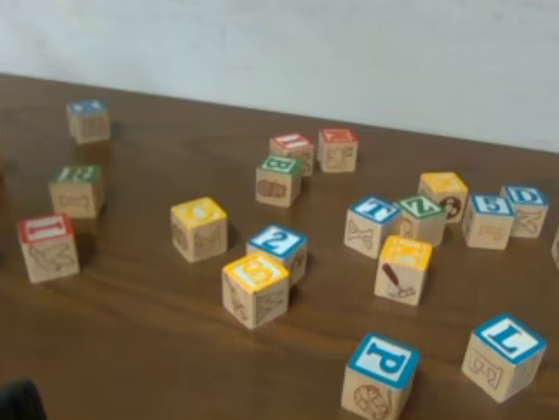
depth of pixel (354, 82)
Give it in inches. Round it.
about 24 inches
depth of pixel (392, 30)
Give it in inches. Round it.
about 22 inches
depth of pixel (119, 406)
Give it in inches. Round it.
about 12 inches
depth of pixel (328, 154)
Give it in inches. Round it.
about 20 inches
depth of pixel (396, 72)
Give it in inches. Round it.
about 23 inches
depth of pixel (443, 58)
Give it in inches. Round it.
about 22 inches
